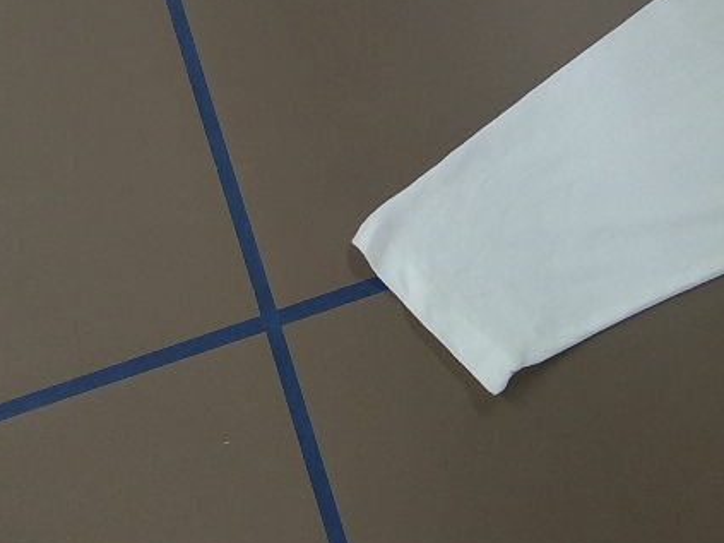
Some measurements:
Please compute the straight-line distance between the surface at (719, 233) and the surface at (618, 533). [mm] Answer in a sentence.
The surface at (618, 533) lies at a distance from the surface at (719, 233) of about 181 mm.
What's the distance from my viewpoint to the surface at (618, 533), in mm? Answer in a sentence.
The range from the camera to the surface at (618, 533) is 448 mm.
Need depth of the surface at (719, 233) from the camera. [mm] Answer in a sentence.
The picture puts the surface at (719, 233) at a depth of 472 mm.
